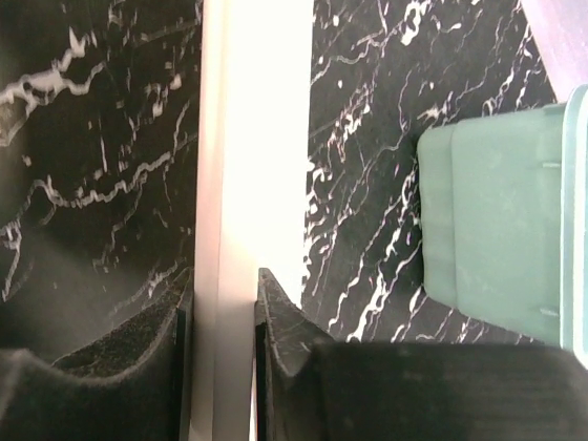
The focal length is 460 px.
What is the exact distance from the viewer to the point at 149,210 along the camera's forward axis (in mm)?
277

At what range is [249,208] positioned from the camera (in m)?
0.108

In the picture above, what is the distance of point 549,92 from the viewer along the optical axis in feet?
2.039

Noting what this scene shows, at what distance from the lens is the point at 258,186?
0.109 m

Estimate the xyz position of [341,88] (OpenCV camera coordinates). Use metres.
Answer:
(0.038, -0.107, 0.376)

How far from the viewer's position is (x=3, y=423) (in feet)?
0.104

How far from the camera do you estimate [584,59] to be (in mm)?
598

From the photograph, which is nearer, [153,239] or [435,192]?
[153,239]

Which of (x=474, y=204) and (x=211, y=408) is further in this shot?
(x=474, y=204)

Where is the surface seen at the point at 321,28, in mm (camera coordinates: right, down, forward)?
(21, -148, 356)

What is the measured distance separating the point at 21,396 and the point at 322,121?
1.140 ft

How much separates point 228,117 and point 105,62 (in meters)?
0.187

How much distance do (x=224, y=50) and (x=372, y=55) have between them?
0.321 metres

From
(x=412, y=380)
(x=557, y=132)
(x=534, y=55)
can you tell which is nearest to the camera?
(x=412, y=380)

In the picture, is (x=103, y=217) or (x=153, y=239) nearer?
(x=103, y=217)

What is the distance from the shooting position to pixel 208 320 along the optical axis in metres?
0.110

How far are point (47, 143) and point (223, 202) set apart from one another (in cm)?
17.9

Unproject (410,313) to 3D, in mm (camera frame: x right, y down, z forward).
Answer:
(114, 92, 465)

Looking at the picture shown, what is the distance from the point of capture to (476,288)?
413mm

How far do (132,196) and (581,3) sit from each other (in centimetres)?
55.8

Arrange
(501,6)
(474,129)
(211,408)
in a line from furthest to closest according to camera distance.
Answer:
(501,6), (474,129), (211,408)

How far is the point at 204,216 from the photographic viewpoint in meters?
0.110
